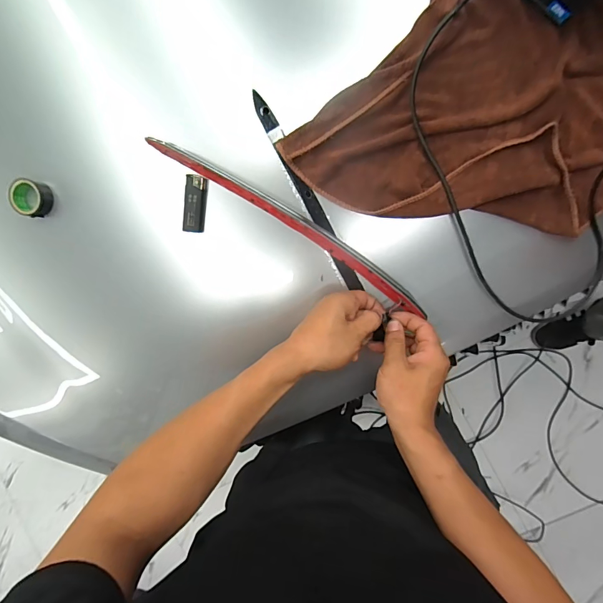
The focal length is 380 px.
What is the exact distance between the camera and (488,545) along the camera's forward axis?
34.3 centimetres

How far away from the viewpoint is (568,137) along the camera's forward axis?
1.432ft

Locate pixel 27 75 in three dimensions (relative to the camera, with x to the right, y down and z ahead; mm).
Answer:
(-1209, -994, 1675)

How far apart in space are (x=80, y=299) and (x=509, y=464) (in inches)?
79.20

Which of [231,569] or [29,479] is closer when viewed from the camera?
[231,569]

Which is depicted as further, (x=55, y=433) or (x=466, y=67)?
(x=55, y=433)

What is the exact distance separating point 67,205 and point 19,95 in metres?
0.508

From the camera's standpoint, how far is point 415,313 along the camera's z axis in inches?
18.26

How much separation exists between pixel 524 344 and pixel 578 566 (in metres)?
0.813

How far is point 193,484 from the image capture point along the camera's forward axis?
36.1 cm

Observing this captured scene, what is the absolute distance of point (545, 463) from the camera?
135.2cm

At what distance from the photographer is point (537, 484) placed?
1.357 metres

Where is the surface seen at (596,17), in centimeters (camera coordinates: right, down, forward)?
(32.0, -30.8, 41.2)

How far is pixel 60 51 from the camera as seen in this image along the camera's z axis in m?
1.614

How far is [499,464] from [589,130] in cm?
126.8

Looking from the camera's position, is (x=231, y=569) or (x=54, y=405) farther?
(x=54, y=405)

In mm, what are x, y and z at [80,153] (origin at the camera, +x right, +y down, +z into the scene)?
(-993, -662, 1706)

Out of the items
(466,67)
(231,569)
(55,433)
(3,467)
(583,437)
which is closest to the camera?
(231,569)

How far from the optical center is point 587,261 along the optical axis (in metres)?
0.482

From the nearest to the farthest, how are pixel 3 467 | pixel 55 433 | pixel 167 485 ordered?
pixel 167 485, pixel 55 433, pixel 3 467

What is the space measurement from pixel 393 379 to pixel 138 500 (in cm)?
27.4

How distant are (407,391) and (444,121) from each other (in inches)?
12.09

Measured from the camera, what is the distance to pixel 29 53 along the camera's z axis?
164.8 centimetres
